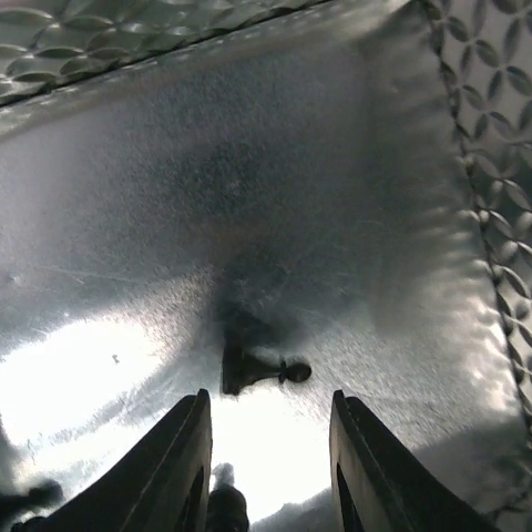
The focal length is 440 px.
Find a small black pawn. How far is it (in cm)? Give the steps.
Position in the image: (242, 368)
Edges: (222, 369), (310, 369)
Size in pixels = 310 - 222 = 88 px
Physical size ≈ 2.7 cm
Distance from the camera = focal length × physical size / size in pixels = 440 × 2.7 / 88 = 13.5 cm
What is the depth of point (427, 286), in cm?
13.5
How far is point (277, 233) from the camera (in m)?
0.126
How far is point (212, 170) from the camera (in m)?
0.121
